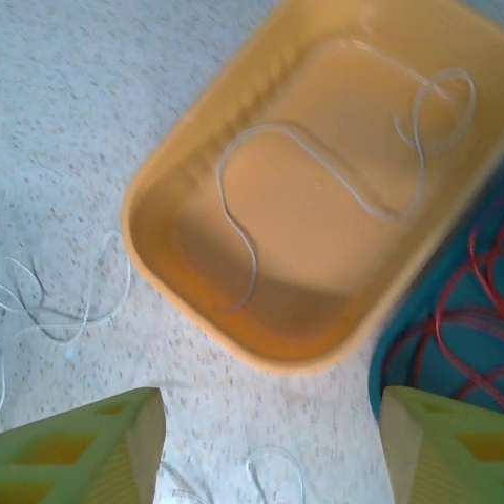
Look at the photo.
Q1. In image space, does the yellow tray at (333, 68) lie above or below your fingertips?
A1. Above.

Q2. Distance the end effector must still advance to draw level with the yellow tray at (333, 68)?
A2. 27.1 centimeters.

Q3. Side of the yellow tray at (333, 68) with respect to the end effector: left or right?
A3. Right.

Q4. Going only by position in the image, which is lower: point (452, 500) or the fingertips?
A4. Point (452, 500).

